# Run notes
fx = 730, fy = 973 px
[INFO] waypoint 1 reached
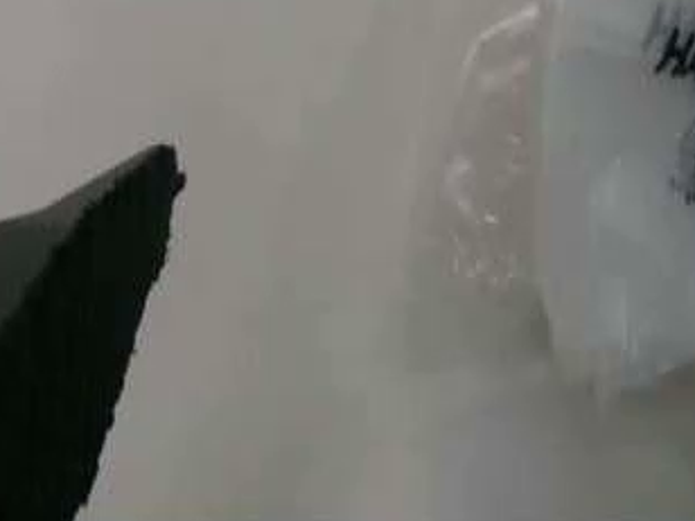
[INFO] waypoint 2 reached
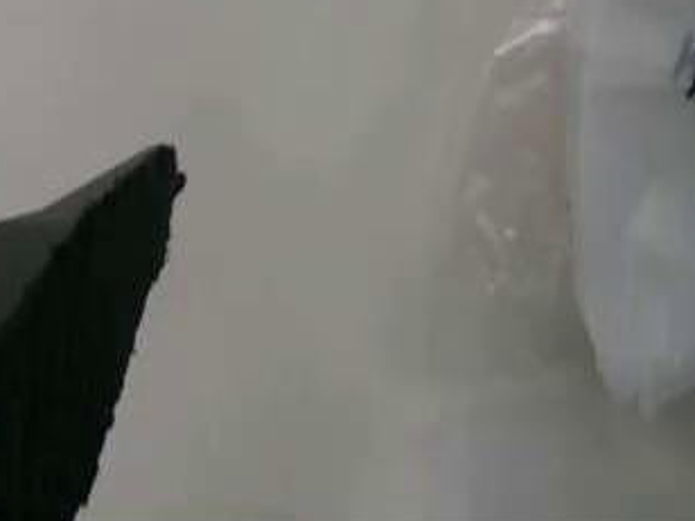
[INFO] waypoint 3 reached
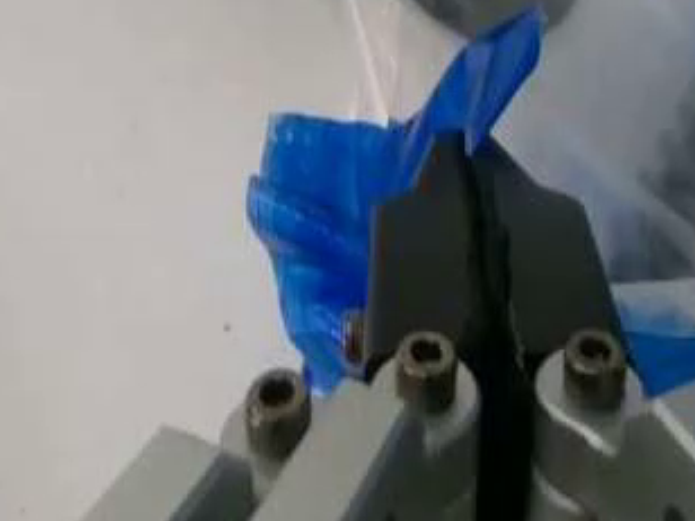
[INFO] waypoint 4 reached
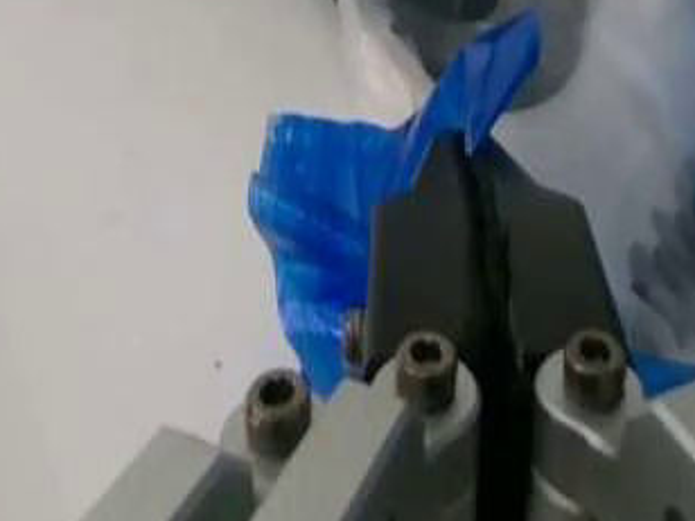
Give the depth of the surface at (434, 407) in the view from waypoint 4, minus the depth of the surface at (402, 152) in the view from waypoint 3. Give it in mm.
-52

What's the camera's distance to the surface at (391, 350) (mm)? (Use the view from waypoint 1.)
414

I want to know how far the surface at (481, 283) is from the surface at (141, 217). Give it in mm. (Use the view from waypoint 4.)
177

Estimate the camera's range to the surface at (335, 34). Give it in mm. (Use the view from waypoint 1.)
355

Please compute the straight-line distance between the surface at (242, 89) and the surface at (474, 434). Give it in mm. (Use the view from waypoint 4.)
176

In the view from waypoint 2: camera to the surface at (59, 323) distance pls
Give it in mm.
91

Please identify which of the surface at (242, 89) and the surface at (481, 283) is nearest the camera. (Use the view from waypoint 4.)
surface at (481, 283)

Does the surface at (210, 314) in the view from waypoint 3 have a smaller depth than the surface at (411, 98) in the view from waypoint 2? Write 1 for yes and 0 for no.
1

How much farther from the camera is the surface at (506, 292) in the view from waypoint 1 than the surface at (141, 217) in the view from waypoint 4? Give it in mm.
151

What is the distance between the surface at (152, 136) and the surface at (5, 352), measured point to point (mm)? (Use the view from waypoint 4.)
79

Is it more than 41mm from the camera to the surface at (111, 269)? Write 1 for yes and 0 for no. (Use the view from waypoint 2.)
1

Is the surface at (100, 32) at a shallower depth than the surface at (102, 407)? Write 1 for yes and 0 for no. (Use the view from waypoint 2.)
0

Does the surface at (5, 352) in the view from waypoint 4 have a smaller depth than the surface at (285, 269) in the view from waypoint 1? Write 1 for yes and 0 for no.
1

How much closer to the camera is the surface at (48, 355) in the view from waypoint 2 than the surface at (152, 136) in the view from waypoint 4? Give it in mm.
168

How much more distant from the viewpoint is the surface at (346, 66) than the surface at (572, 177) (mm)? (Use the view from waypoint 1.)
74

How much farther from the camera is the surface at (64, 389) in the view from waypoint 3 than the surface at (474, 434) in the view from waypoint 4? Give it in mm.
172

